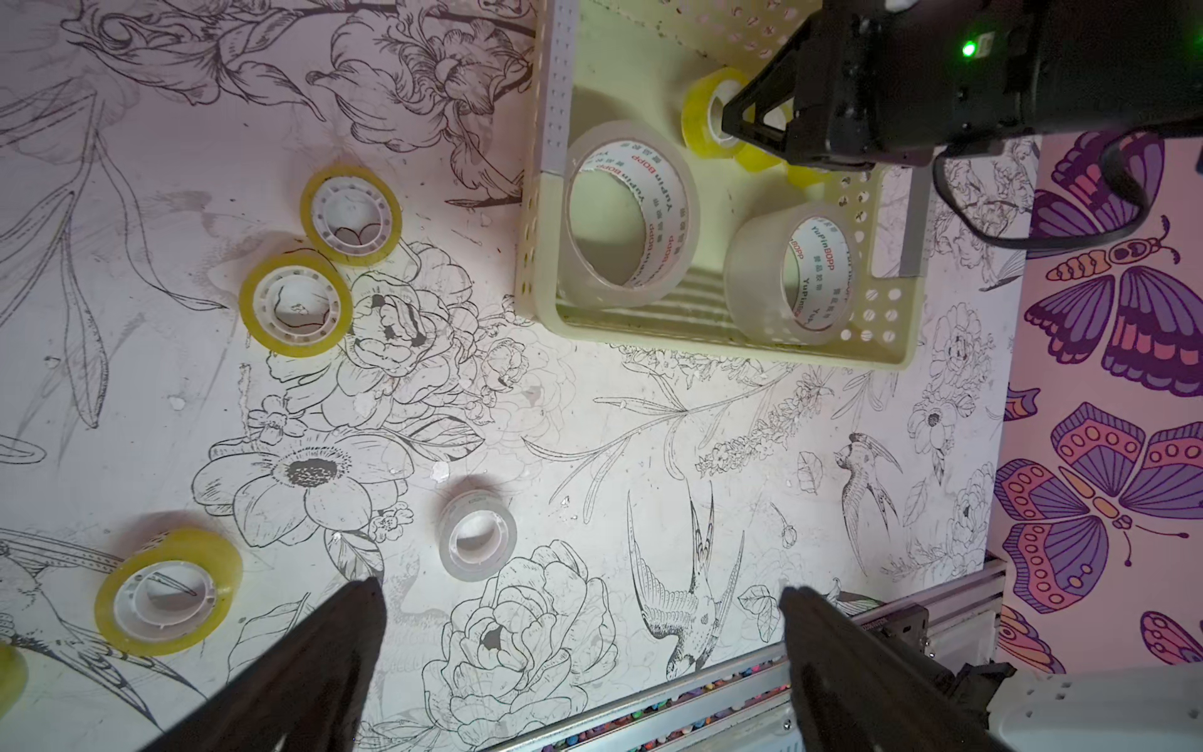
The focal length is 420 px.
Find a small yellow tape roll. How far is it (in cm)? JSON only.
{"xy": [165, 596], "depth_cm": 20.7}
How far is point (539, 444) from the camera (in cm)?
28.2
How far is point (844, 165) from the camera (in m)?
0.204
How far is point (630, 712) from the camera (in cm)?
33.3
